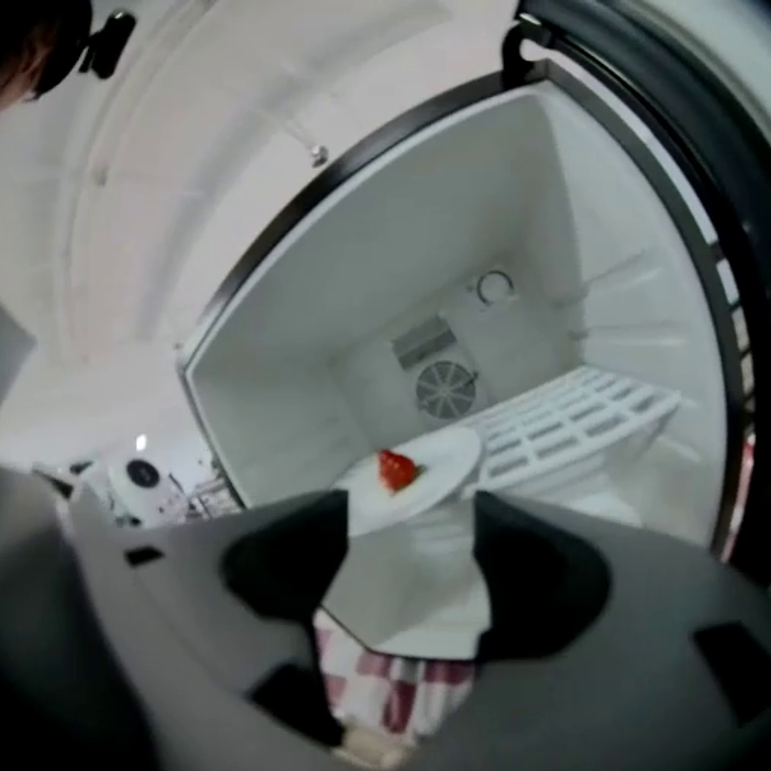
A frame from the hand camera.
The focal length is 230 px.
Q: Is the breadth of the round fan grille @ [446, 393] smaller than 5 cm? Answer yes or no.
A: no
